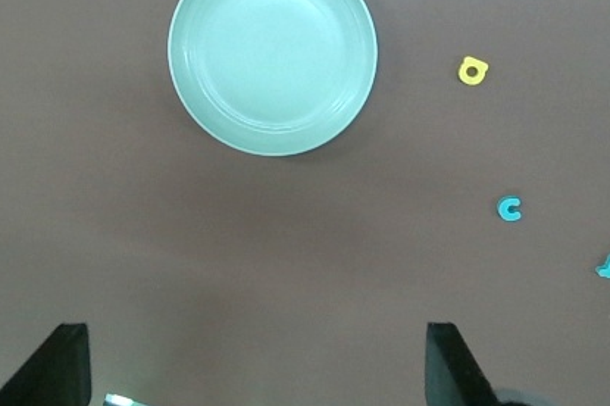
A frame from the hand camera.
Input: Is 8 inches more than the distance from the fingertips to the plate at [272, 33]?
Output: no
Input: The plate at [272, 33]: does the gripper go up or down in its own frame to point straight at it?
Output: up
